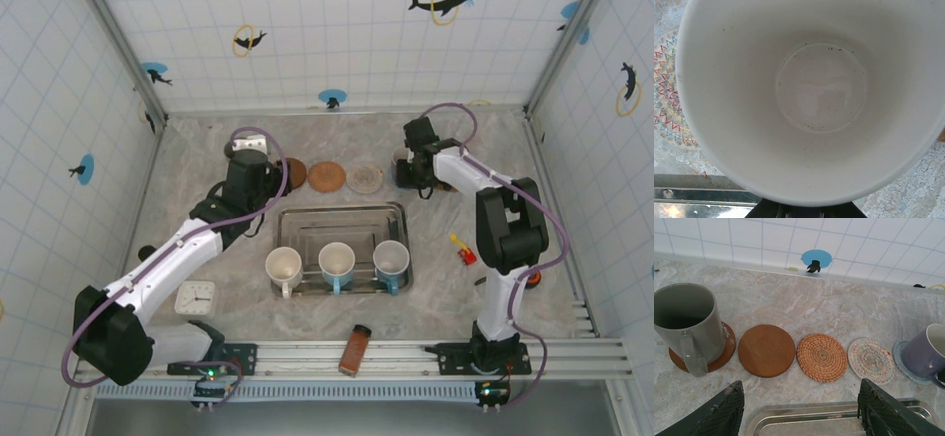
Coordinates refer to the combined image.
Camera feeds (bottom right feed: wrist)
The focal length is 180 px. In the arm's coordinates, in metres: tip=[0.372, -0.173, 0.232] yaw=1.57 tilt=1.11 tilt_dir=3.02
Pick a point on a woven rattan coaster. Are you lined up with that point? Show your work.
Woven rattan coaster: at (822, 357)
Spot straight below the gripper: (768, 431)
Error right in the picture ≈ 0.097 m
Error up in the picture ≈ 0.133 m
Picture right, in the arm's axes = (cos(yaw), sin(yaw)) = (cos(1.57), sin(1.57)) = (0.001, 1.000)
Picture up, in the arm's axes = (-sin(yaw), cos(yaw)) = (-1.000, 0.001)
Move = error right × picture right + error up × picture up = 0.097 × (0.001, 1.000) + 0.133 × (-1.000, 0.001) = (-0.133, 0.097) m
New position = tip + move = (0.372, -0.173) + (-0.133, 0.097) = (0.239, -0.076) m
Distance to move = √((-0.133)² + 0.097²) = 0.165 m
Lined up (within 0.02 m)? 0.165 ≥ 0.02, so no
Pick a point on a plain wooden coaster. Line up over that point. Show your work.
Plain wooden coaster: at (766, 349)
Spot straight below the gripper: (768, 431)
Error right in the picture ≈ -0.015 m
Error up in the picture ≈ 0.135 m
Picture right, in the arm's axes = (cos(yaw), sin(yaw)) = (cos(1.57), sin(1.57)) = (0.001, 1.000)
Picture up, in the arm's axes = (-sin(yaw), cos(yaw)) = (-1.000, 0.001)
Move = error right × picture right + error up × picture up = -0.015 × (0.001, 1.000) + 0.135 × (-1.000, 0.001) = (-0.135, -0.015) m
New position = tip + move = (0.372, -0.173) + (-0.135, -0.015) = (0.237, -0.188) m
Distance to move = √((-0.135)² + (-0.015)²) = 0.136 m
Lined up before the move (within 0.02 m)? 0.136 ≥ 0.02, so no
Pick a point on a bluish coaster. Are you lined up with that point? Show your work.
Bluish coaster: at (899, 356)
Spot straight below the gripper: (768, 431)
Error right in the picture ≈ 0.281 m
Error up in the picture ≈ 0.150 m
Picture right, in the arm's axes = (cos(yaw), sin(yaw)) = (cos(1.57), sin(1.57)) = (0.001, 1.000)
Picture up, in the arm's axes = (-sin(yaw), cos(yaw)) = (-1.000, 0.001)
Move = error right × picture right + error up × picture up = 0.281 × (0.001, 1.000) + 0.150 × (-1.000, 0.001) = (-0.150, 0.281) m
New position = tip + move = (0.372, -0.173) + (-0.150, 0.281) = (0.222, 0.108) m
Distance to move = √((-0.150)² + 0.281²) = 0.319 m
Lined up (within 0.02 m)? 0.319 ≥ 0.02, so no
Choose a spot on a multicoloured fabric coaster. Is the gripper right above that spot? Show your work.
Multicoloured fabric coaster: at (871, 360)
Spot straight below the gripper: (768, 431)
Error right in the picture ≈ 0.205 m
Error up in the picture ≈ 0.133 m
Picture right, in the arm's axes = (cos(yaw), sin(yaw)) = (cos(1.57), sin(1.57)) = (0.001, 1.000)
Picture up, in the arm's axes = (-sin(yaw), cos(yaw)) = (-1.000, 0.001)
Move = error right × picture right + error up × picture up = 0.205 × (0.001, 1.000) + 0.133 × (-1.000, 0.001) = (-0.133, 0.205) m
New position = tip + move = (0.372, -0.173) + (-0.133, 0.205) = (0.239, 0.032) m
Distance to move = √((-0.133)² + 0.205²) = 0.244 m
Lined up (within 0.02 m)? 0.244 ≥ 0.02, so no
